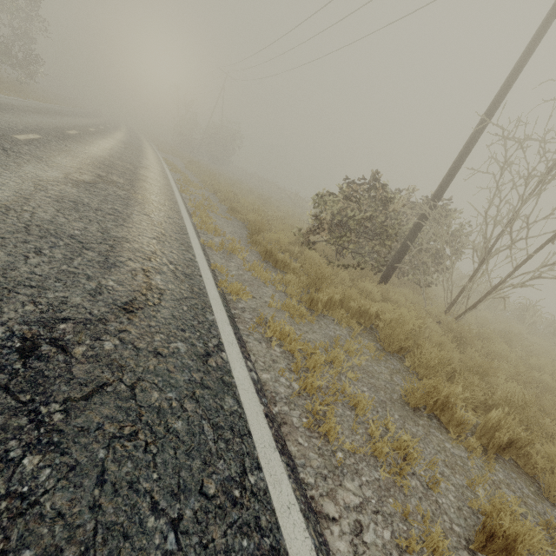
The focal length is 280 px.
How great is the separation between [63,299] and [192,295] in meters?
1.24

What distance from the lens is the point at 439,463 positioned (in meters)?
2.63

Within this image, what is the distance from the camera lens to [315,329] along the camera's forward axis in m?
4.21

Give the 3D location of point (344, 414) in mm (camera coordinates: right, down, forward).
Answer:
(647, 1332, 2707)

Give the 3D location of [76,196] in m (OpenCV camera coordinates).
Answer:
(-3.21, -1.29, 4.42)

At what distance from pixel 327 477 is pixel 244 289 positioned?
9.22ft

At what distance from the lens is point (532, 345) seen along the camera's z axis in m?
8.58

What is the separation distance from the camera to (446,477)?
2502 millimetres

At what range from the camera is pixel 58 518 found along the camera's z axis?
1095 millimetres

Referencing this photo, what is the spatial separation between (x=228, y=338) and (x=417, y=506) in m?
2.02

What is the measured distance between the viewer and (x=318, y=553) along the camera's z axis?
1.42 metres

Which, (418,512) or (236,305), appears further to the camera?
(236,305)

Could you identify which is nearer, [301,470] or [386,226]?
[301,470]

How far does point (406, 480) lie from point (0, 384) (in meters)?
2.75

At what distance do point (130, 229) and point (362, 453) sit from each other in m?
4.12

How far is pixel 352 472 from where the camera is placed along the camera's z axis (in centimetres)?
212

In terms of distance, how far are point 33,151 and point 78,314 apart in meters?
5.85

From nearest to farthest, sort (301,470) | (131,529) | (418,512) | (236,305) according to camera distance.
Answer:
(131,529)
(301,470)
(418,512)
(236,305)

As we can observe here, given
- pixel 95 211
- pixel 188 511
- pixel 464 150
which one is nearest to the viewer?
pixel 188 511

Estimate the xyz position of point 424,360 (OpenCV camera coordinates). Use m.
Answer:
(2.12, 1.20, 4.03)

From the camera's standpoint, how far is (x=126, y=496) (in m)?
1.25

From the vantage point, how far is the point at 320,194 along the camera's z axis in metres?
8.47
